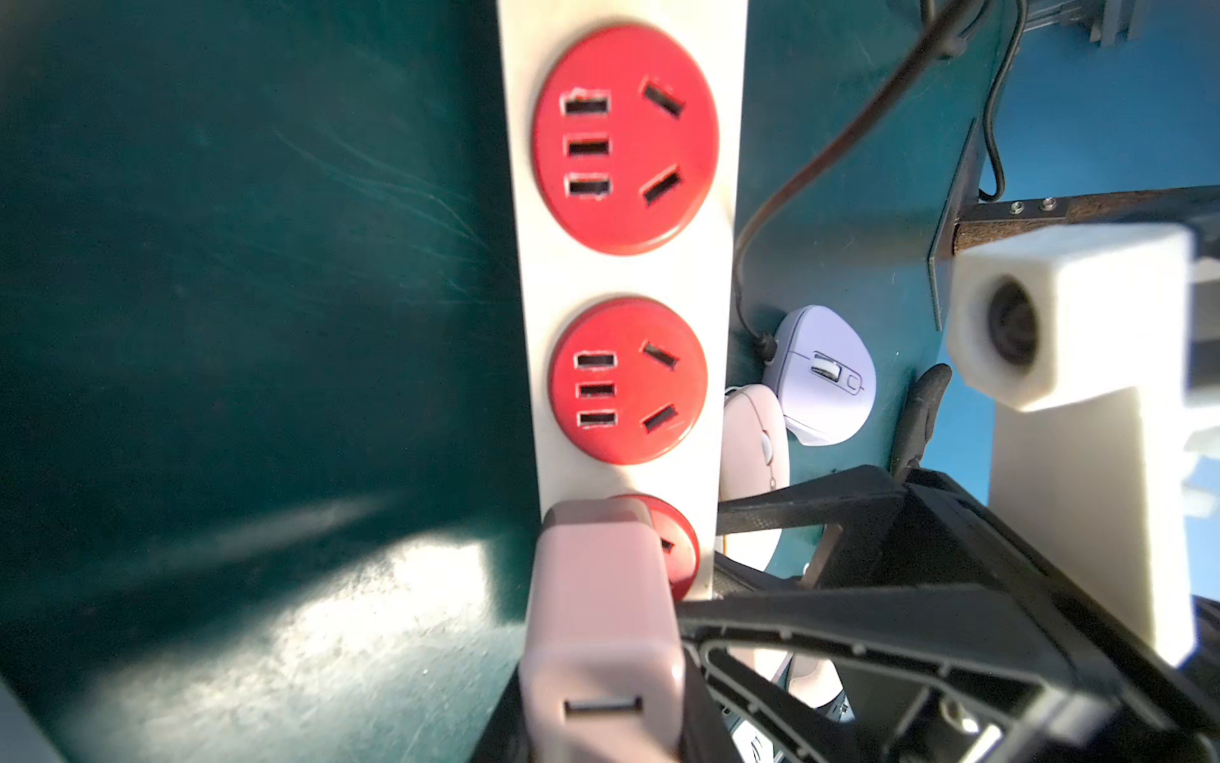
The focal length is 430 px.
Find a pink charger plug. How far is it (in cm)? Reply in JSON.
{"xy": [605, 627], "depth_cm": 6.6}
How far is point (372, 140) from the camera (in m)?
0.08
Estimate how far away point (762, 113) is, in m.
0.17
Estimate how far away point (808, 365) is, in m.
0.22
